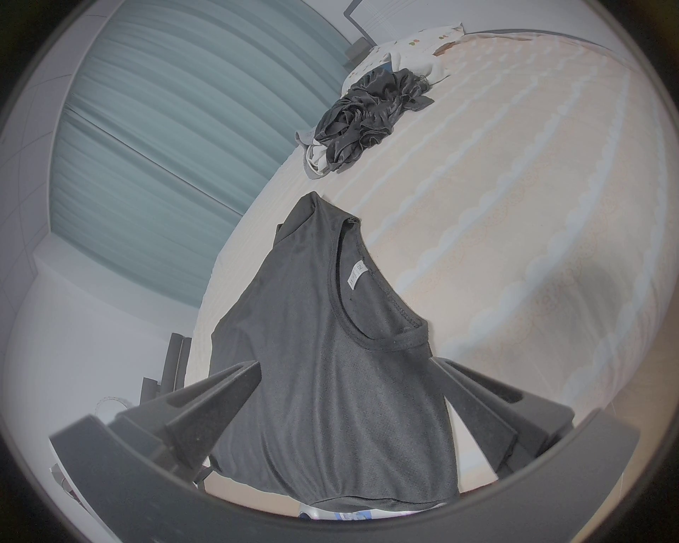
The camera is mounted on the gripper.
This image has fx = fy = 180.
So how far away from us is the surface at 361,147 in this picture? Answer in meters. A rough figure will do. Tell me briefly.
The estimated depth of the surface at 361,147 from the camera is 0.34m.

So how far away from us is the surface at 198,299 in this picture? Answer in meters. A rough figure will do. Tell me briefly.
The estimated depth of the surface at 198,299 from the camera is 2.11m.

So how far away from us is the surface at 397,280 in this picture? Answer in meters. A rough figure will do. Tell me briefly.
The estimated depth of the surface at 397,280 from the camera is 0.17m.

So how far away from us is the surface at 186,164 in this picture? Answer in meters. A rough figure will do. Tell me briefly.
The estimated depth of the surface at 186,164 from the camera is 1.10m.

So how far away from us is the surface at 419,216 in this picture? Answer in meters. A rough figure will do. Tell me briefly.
The estimated depth of the surface at 419,216 from the camera is 0.19m.

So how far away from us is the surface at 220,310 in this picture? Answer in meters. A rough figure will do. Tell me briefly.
The estimated depth of the surface at 220,310 from the camera is 0.60m.

